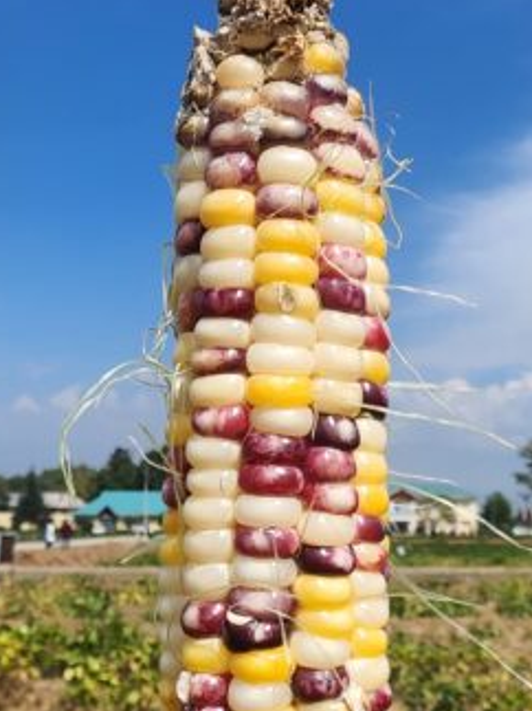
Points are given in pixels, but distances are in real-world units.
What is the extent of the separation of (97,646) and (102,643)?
0.07 m

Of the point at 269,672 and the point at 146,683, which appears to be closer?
the point at 269,672

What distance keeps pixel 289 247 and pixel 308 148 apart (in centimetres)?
16

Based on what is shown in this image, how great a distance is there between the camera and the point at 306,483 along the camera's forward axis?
1614 mm

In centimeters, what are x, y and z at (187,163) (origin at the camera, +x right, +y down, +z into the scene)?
(-12, -30, 176)

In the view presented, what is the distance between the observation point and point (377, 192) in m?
1.80

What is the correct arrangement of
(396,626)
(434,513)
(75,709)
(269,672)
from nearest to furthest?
(269,672), (434,513), (75,709), (396,626)

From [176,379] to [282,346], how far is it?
0.78 ft

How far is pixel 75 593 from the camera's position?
20.8 m

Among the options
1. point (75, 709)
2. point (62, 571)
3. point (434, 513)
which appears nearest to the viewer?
point (434, 513)

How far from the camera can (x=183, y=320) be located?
175 cm

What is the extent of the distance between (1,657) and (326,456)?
11.1 meters

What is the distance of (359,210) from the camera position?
5.65ft

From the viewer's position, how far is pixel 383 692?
169 centimetres

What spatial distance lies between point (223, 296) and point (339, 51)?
0.43 meters

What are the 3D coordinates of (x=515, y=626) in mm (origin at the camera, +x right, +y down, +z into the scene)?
(4557, 4923, 18566)

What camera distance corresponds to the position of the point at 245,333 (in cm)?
164

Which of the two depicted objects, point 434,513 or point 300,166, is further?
point 434,513

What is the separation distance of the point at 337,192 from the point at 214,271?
232 millimetres

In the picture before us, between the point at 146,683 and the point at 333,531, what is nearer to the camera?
the point at 333,531

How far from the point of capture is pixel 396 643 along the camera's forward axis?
1382cm

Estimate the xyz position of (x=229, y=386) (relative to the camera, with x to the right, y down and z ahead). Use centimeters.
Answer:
(-5, 5, 163)

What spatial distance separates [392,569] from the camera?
6.02 feet
